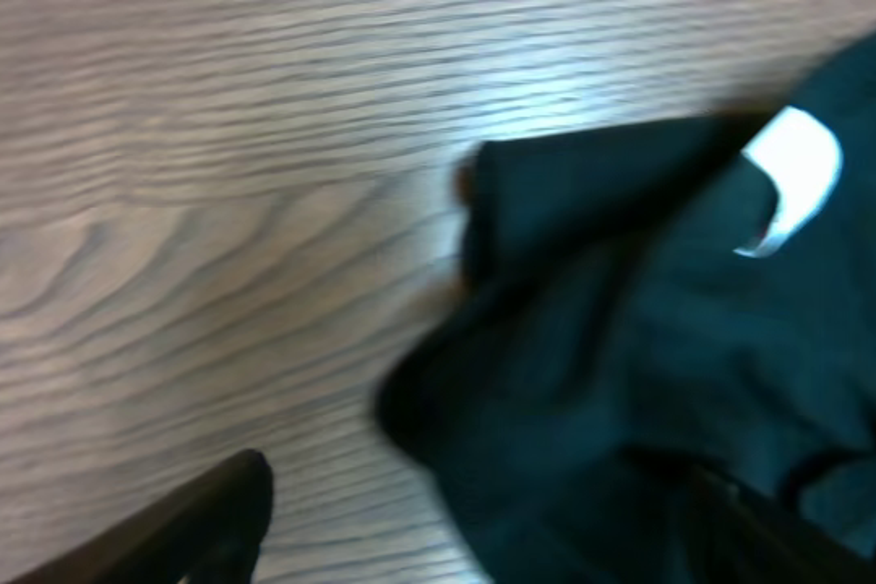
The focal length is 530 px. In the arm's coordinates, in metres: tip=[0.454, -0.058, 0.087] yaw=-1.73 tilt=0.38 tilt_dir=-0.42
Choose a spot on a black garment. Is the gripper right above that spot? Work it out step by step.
Black garment: pixel (643, 357)
Spot straight below the gripper: (451, 369)
Gap right in the picture ≈ 0.066 m
Gap up in the picture ≈ 0.005 m
Picture right, in the arm's axes = (cos(yaw), sin(yaw)) = (cos(-1.73), sin(-1.73)) = (-0.159, -0.987)
Picture up, in the arm's axes = (-sin(yaw), cos(yaw)) = (0.987, -0.159)
Move = gap right · picture right + gap up · picture up = 0.066 · (-0.159, -0.987) + 0.005 · (0.987, -0.159) = (-0.006, -0.066) m
Goal = tip + move = (0.454, -0.058) + (-0.006, -0.066) = (0.448, -0.124) m
Distance to move = √((-0.006)² + (-0.066)²) = 0.066 m
Lined up (within 0.02 m)? 0.066 ≥ 0.02, so no
